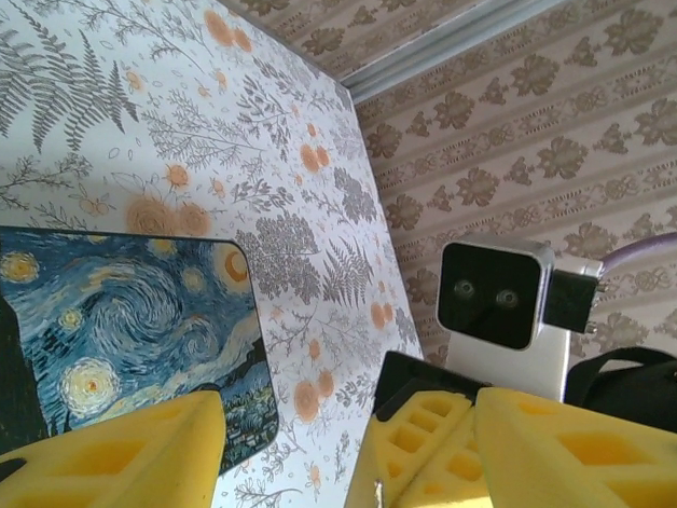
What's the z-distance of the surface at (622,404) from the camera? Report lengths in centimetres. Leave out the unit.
21

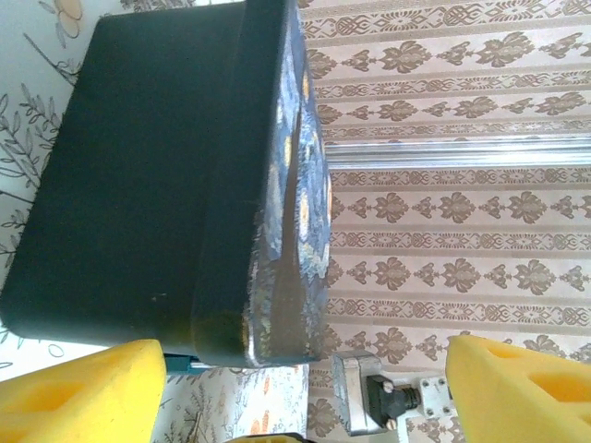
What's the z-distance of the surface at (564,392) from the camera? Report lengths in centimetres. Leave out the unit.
7

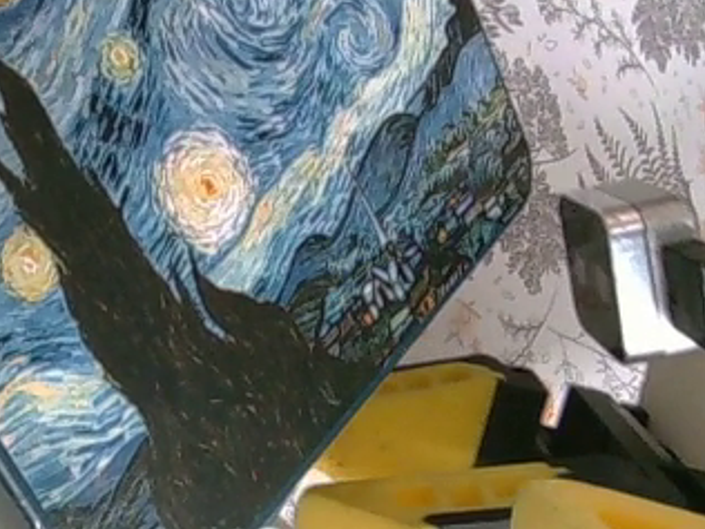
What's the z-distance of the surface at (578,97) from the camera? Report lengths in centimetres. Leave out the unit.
45

